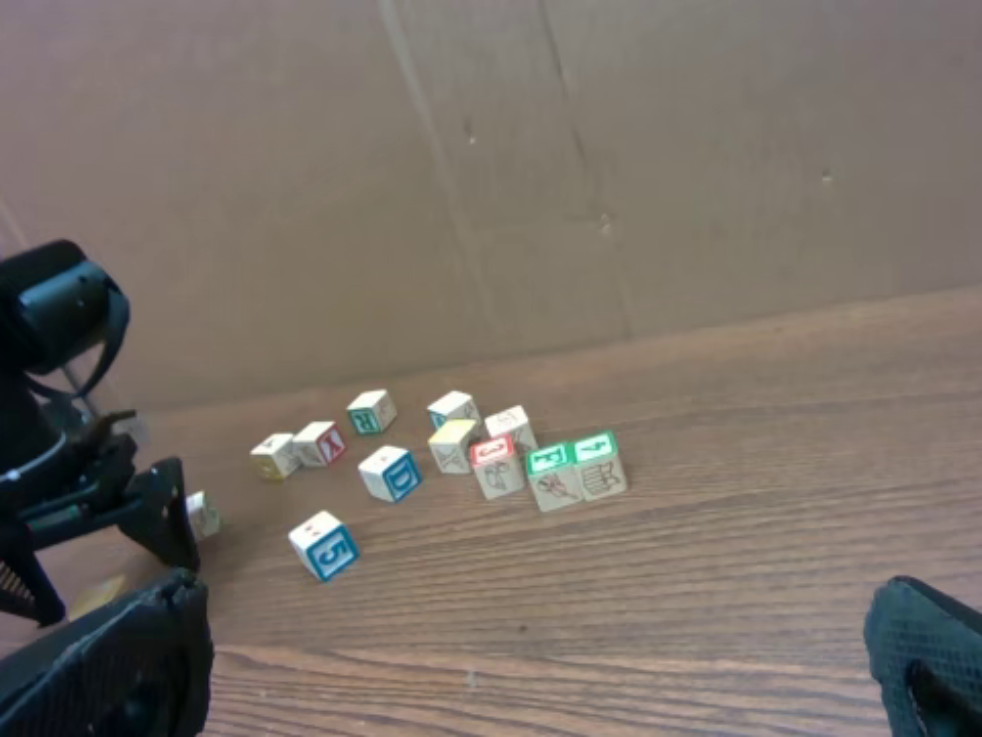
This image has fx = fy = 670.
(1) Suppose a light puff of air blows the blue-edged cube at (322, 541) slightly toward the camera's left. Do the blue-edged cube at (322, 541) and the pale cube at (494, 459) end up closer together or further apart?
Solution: further apart
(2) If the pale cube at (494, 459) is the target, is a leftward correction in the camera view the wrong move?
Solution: no
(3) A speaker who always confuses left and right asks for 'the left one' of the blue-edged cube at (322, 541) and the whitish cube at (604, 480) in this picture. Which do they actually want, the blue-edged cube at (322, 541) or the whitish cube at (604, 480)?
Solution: the whitish cube
